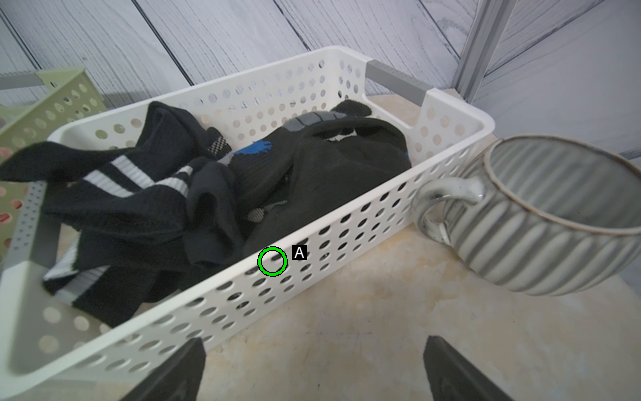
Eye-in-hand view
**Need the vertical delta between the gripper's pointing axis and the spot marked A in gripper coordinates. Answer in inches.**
That's 0.7 inches up, gripper frame.

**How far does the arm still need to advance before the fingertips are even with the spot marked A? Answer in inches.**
1.1 inches from the fingertips.

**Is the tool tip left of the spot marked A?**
No.

